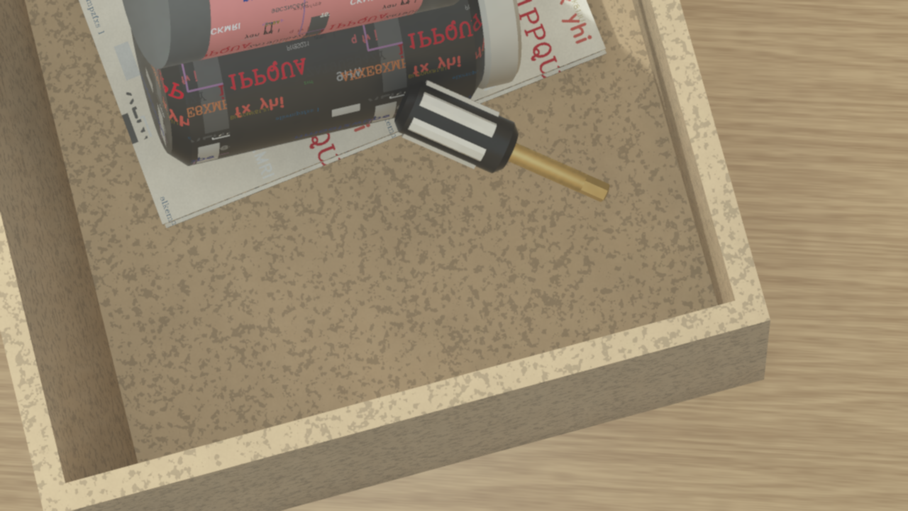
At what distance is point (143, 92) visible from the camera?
1267 mm

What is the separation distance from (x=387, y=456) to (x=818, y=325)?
0.628 feet

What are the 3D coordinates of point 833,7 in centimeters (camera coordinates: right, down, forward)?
(15.3, -10.0, 126.1)

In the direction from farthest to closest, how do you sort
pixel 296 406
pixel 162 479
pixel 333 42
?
pixel 296 406 > pixel 333 42 > pixel 162 479

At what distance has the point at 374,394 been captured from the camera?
1249 mm

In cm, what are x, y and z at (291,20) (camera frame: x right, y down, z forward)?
(-5.8, -8.4, 111.4)

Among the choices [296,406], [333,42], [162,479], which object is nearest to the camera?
[162,479]

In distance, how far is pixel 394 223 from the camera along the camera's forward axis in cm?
126.0

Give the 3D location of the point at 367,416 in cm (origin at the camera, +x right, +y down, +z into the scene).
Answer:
(-3.0, 5.6, 107.9)

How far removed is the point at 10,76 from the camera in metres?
1.20

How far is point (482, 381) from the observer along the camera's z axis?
1.08 metres

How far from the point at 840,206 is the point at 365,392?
204 mm

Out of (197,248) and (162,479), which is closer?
(162,479)

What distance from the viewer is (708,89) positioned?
126.0 cm

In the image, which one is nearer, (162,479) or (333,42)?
(162,479)

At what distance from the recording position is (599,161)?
1.26 m

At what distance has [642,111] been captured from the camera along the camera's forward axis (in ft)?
4.13

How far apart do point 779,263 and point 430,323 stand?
0.14m

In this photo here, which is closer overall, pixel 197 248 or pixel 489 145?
pixel 489 145

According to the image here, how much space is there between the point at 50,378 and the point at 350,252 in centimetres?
18.6

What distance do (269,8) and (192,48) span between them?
0.03 m

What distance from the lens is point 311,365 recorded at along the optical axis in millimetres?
1253

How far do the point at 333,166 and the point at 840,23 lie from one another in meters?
0.21
